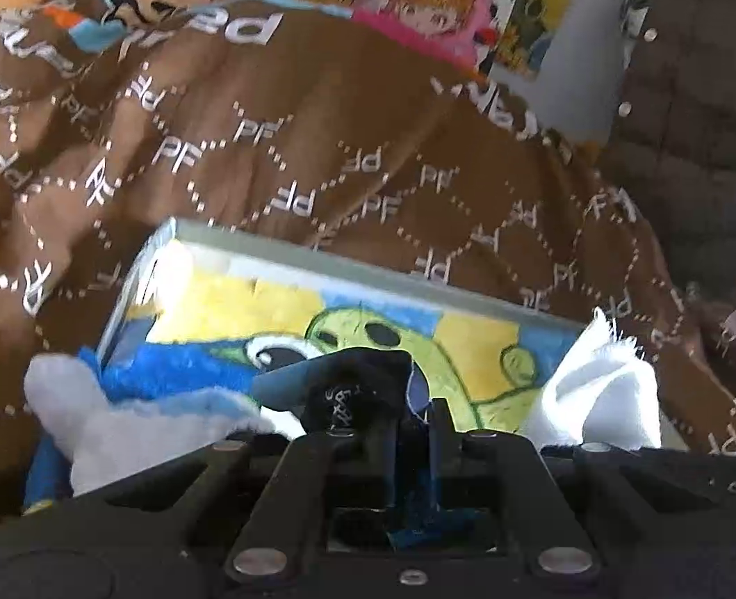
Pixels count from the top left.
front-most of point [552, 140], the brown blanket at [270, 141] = brown blanket at [270, 141]
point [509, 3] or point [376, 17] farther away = point [509, 3]
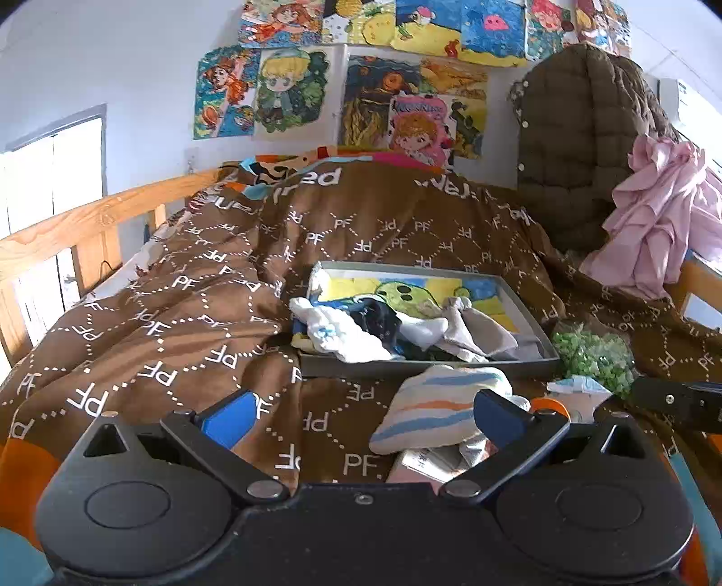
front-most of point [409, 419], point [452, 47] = point [409, 419]
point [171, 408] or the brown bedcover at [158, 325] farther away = brown bedcover at [158, 325]
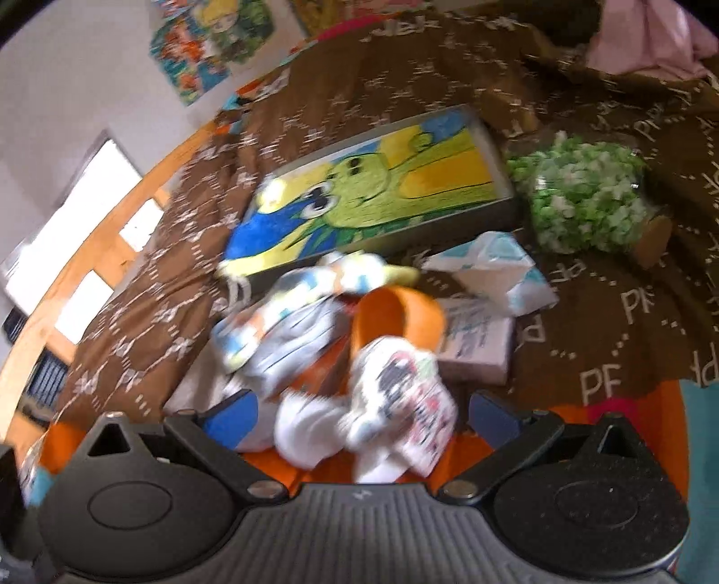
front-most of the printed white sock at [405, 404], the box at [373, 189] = printed white sock
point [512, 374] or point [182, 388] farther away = point [182, 388]
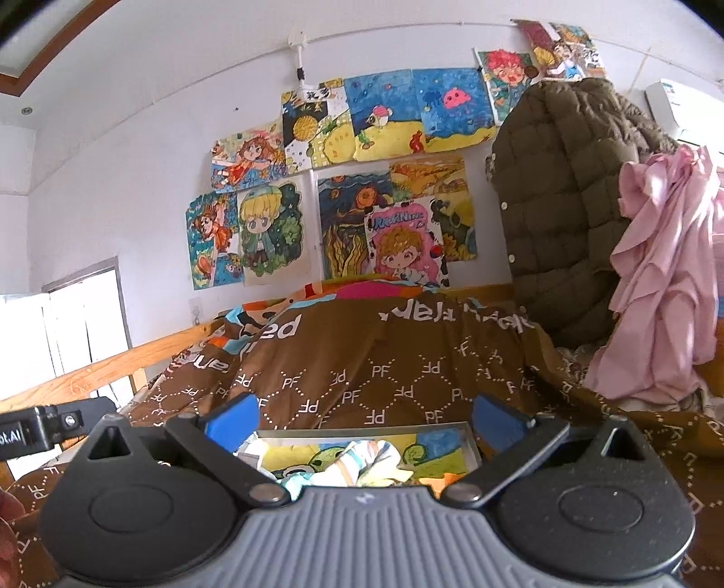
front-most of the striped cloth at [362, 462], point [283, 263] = striped cloth at [362, 462]
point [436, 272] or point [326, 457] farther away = point [436, 272]
